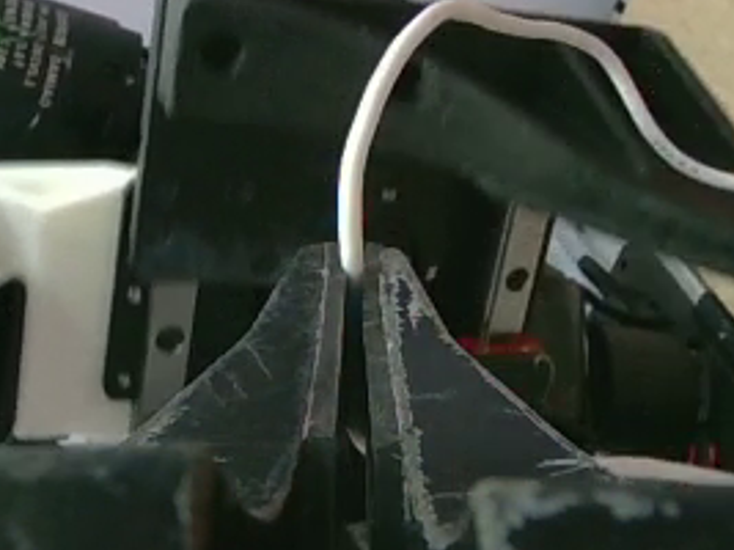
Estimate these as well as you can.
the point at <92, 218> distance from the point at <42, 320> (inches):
0.9
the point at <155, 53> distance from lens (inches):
7.5
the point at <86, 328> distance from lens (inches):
8.8
